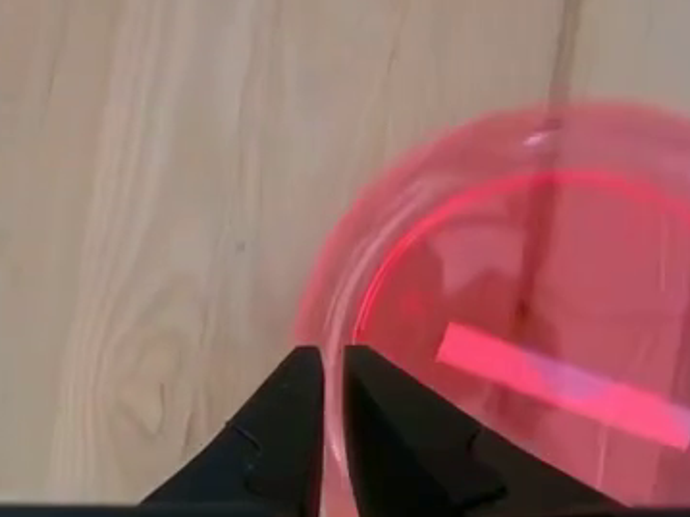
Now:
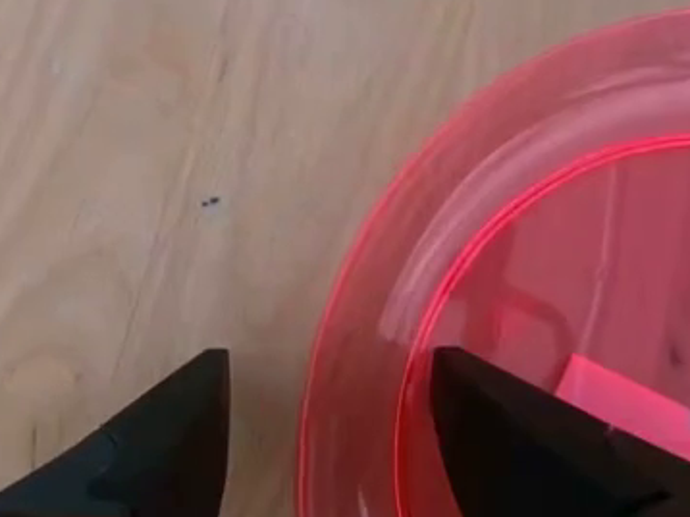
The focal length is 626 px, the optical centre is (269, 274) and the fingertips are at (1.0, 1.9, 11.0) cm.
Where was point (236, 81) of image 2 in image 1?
[249, 167]
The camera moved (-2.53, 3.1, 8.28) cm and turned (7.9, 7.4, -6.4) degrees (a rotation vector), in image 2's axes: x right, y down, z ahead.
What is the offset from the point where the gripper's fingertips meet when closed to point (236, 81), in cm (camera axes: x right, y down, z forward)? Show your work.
In image 1: (249, 167)
Lens distortion: small
Corrected for the turn = (249, 167) rotated by (-7.9, -7.4, 6.4) degrees = (175, 247)
Disparity in y = 247 - 81 = 166 px
Pixels from centre = 247 - 274 = -27 px
Depth = (focal length * move down - pixels from centre * move ahead) / disparity = (626 * 3.1 - (-27) * 8.28) / 166 = (1940.6 - (-223.56)) / 166 = 2164.16 / 166 = 13.0 cm
Right of the camera = (x - centre x) * depth / focal length = (236 - 269) * 13.0 / 626 = -0.7 cm
Down from the camera = (y - centre y) * depth / focal length = (81 - 274) * 13.0 / 626 = -4.0 cm
Offset = (right, down, depth) - fingertips = (-0.7, -4.0, 13.0) - (1.0, 1.9, 11.0) = (-1.7, -5.9, 2.0) cm
Between the fingers? no
